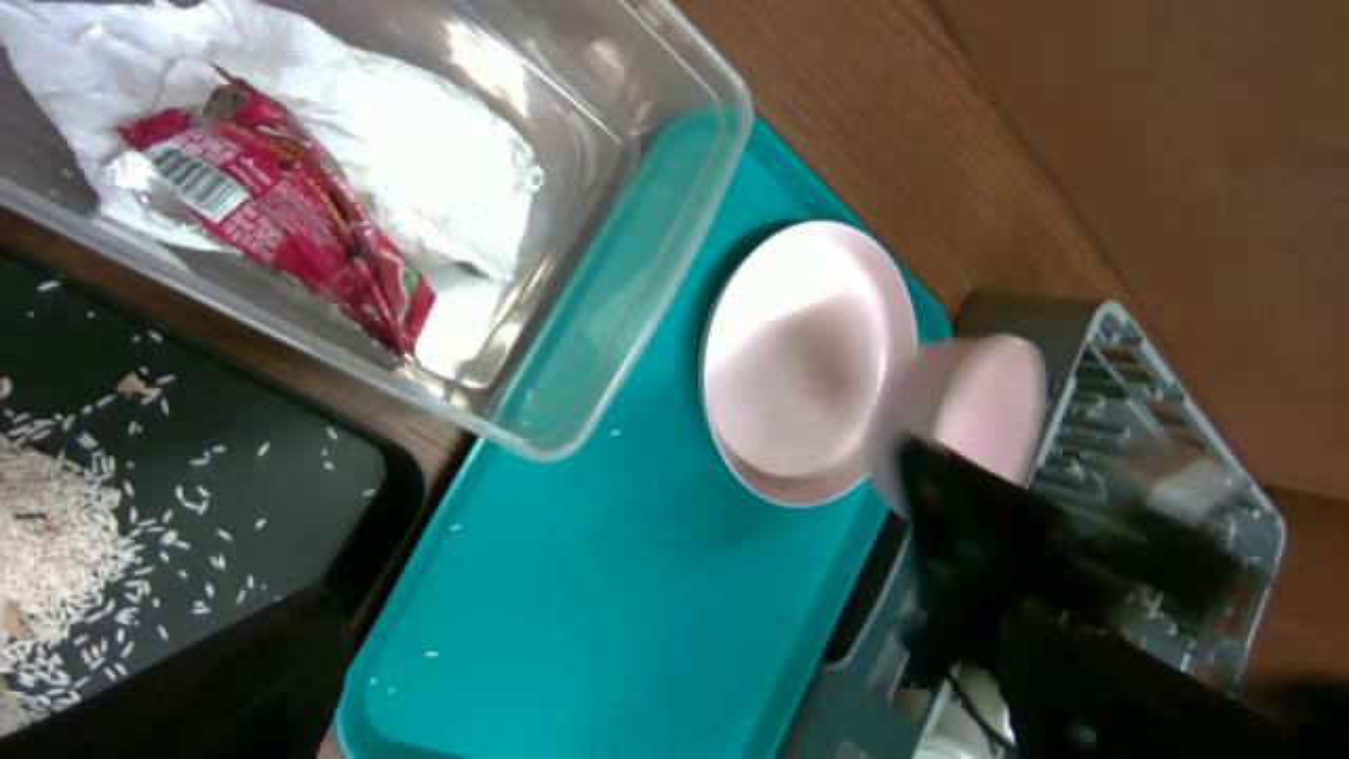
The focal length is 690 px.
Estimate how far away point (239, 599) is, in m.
0.307
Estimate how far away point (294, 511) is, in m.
0.314
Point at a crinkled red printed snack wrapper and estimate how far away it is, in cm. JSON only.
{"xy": [226, 165], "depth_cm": 24.1}
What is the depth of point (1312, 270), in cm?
54.3
